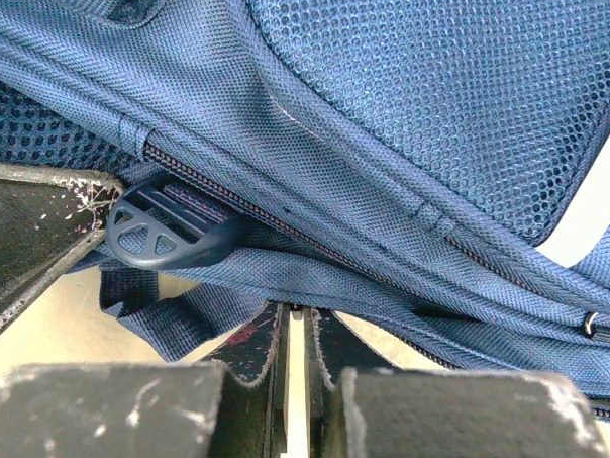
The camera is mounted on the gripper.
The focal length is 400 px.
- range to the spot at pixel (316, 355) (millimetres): 83
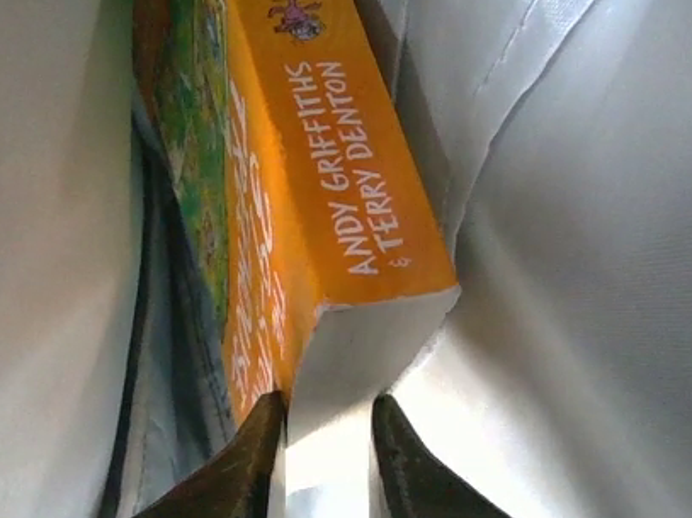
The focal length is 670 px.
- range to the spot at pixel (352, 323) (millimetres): 120
